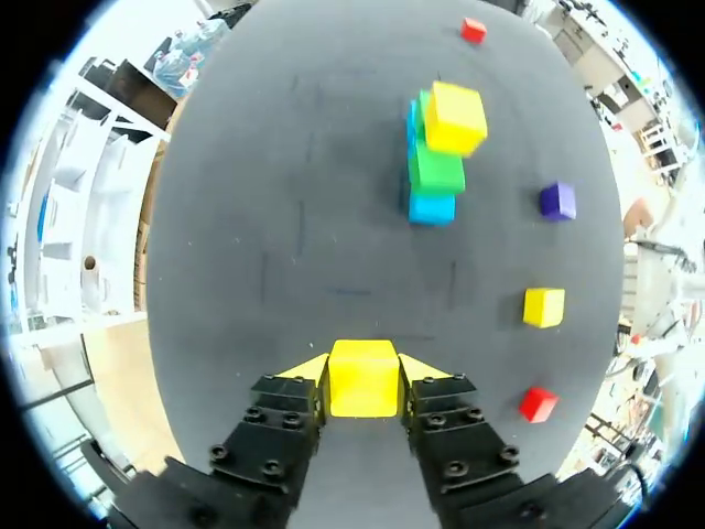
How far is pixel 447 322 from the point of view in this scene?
0.19 m

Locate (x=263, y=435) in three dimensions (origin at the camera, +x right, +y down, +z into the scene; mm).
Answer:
(-29, 49, 51)

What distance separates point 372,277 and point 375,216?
50 millimetres

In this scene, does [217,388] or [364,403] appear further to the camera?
[217,388]

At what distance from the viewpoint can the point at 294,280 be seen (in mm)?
190

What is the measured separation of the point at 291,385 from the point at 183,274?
20.6cm

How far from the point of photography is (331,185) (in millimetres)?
190

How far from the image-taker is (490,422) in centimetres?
18.6

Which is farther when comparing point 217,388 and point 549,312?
point 217,388

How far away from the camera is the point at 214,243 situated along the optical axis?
0.19m

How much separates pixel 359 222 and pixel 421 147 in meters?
0.08

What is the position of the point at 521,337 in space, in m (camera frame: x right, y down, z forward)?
(0.159, 0.068, 0.186)

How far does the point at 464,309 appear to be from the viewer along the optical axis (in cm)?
18.8

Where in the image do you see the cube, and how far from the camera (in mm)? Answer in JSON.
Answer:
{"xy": [364, 378], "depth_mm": 91}

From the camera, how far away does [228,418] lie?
190 mm

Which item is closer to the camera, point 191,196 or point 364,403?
point 364,403

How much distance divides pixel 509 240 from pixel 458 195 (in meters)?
0.07

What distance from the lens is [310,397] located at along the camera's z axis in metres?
0.07
